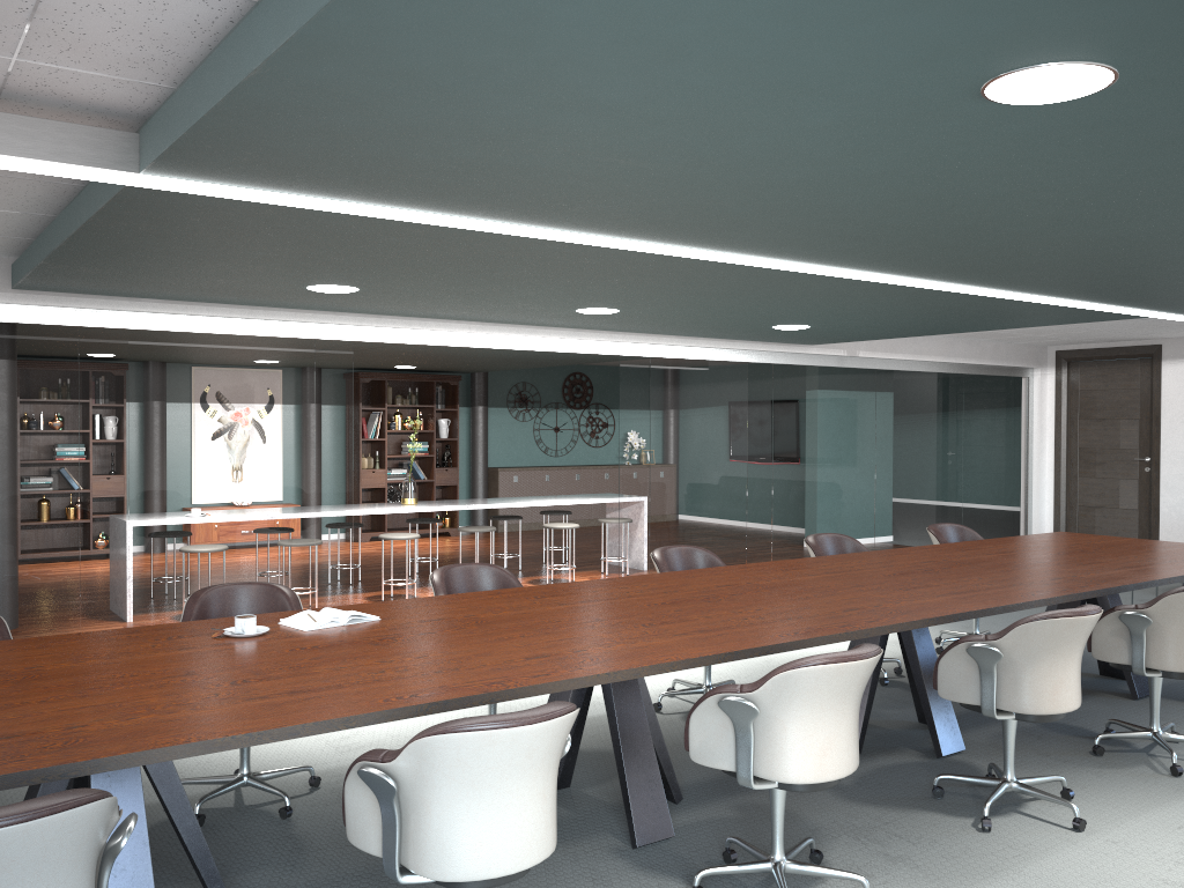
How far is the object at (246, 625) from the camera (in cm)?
323.8
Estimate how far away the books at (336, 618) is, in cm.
344.7
